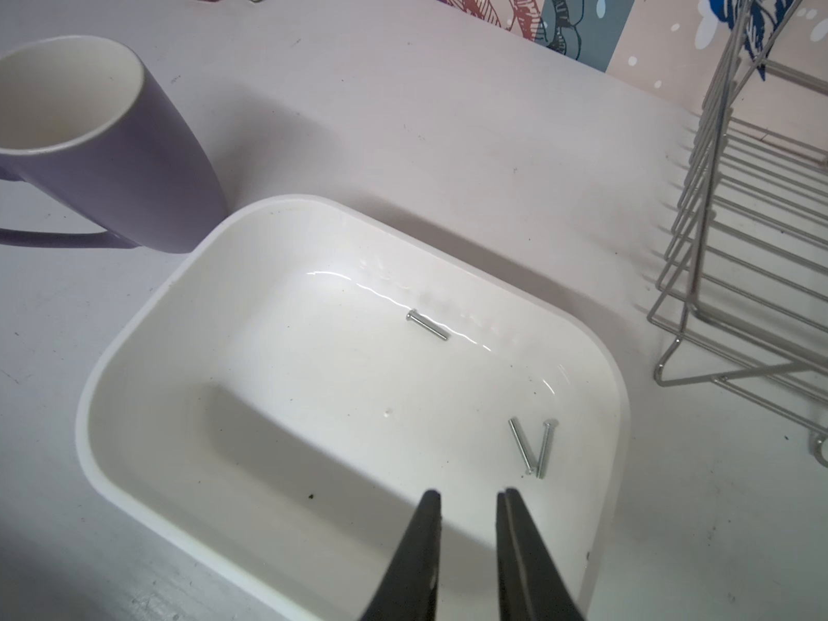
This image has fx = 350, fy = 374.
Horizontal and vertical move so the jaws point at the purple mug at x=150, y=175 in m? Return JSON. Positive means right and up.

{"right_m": -0.176, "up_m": 0.063}

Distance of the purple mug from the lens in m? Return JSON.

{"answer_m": 0.191}

